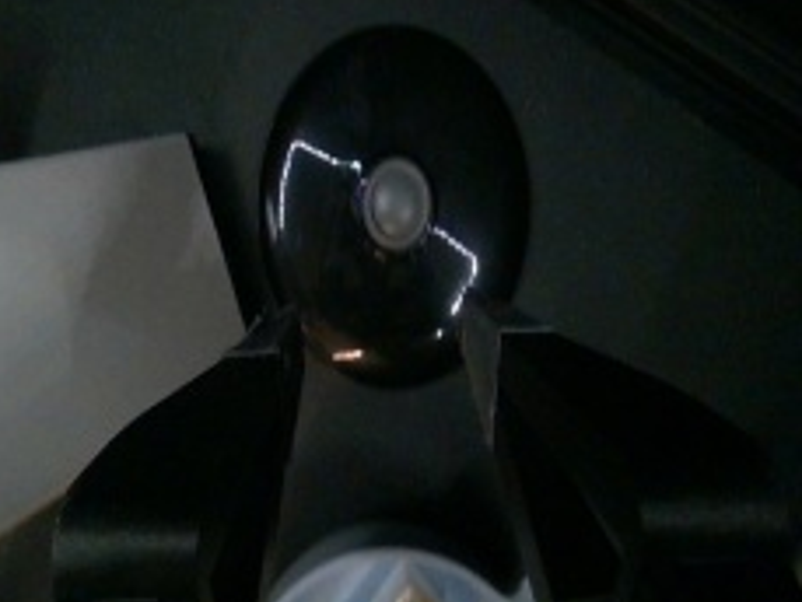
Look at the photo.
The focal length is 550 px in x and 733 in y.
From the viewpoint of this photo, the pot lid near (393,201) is 24 cm away.
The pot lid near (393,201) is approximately 12 cm in width.
